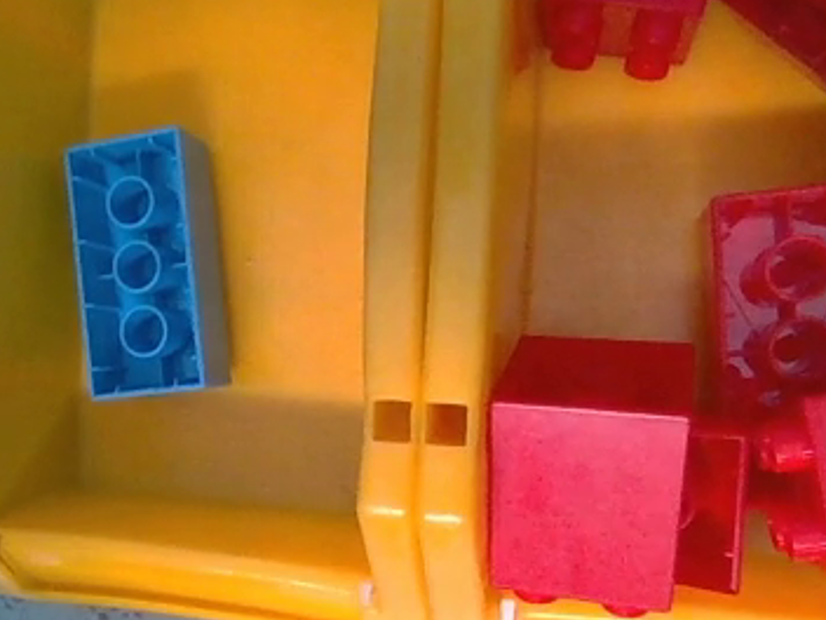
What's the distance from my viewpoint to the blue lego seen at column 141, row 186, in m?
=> About 0.232 m from the camera.
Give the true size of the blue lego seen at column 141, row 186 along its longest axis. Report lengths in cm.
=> Estimated 6.4 cm.
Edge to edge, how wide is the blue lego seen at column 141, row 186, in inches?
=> I'd estimate 1.4 in.
